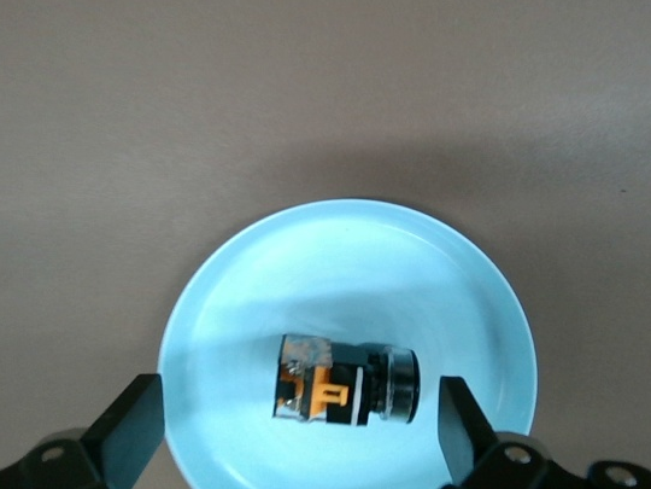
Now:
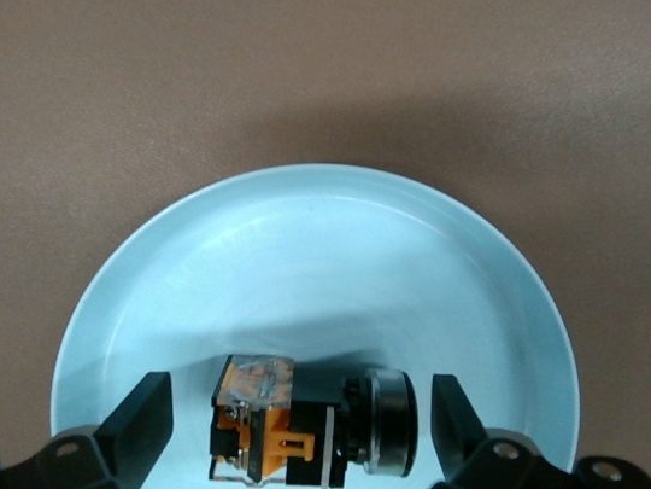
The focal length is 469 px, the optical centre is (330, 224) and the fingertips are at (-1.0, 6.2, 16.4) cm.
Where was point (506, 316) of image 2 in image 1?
[487, 313]
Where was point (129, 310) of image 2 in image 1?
[212, 301]
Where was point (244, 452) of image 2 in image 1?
[298, 398]
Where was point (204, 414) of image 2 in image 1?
[267, 372]
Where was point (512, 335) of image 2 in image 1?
[491, 326]
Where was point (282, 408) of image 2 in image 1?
[326, 367]
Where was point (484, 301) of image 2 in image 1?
[471, 301]
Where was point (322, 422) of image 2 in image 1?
[354, 377]
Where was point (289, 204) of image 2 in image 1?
[331, 226]
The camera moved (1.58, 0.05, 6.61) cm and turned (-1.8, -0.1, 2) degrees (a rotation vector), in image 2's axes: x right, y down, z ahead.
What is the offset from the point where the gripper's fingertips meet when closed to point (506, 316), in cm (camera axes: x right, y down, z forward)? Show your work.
In image 1: (487, 313)
Lens distortion: small
Without the rotation = (487, 313) rotated by (1.8, 0.1, -2) degrees = (490, 292)
Parallax in y = 292 − 316 = -24 px
Pixels from centre = 292 − 224 = 68 px
Depth = (focal length × move down − pixels from centre × move ahead) ÷ parallax = (469 × 0.05 − 68 × 6.61) ÷ (-24) = (23.45 − 449.48) ÷ (-24) = -426.03 ÷ (-24) = 17.8 cm
Right of the camera = (x − centre x) × depth ÷ focal length = (506 − 330) × 17.8 ÷ 469 = 6.7 cm
Down from the camera = (y − centre y) × depth ÷ focal length = (316 − 224) × 17.8 ÷ 469 = 3.5 cm
From the fingertips = (right, down, depth) − fingertips = (6.7, 3.5, 17.8) − (-1.0, 6.2, 16.4) = (7.7, -2.7, 1.4) cm
Between the fingers? no
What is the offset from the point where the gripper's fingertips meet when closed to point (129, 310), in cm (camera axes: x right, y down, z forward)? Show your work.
In image 1: (212, 301)
Lens distortion: small
Without the rotation = (212, 301) rotated by (1.8, 0.1, -2) degrees = (216, 290)
Parallax in x = 216 − 129 = 87 px
Pixels from centre = 216 − 330 = -114 px
Depth = (focal length × move right − pixels from centre × move ahead) ÷ parallax = (469 × 1.58 − (-114) × 6.61) ÷ 87 = (741.02 − (-753.54)) ÷ 87 = 1494.56 ÷ 87 = 17.2 cm
Right of the camera = (x − centre x) × depth ÷ focal length = (129 − 330) × 17.2 ÷ 469 = -7.4 cm
Down from the camera = (y − centre y) × depth ÷ focal length = (310 − 224) × 17.2 ÷ 469 = 3.2 cm
From the fingertips = (right, down, depth) − fingertips = (-7.4, 3.2, 17.2) − (-1.0, 6.2, 16.4) = (-6.4, -3.0, 0.8) cm
Between the fingers? no
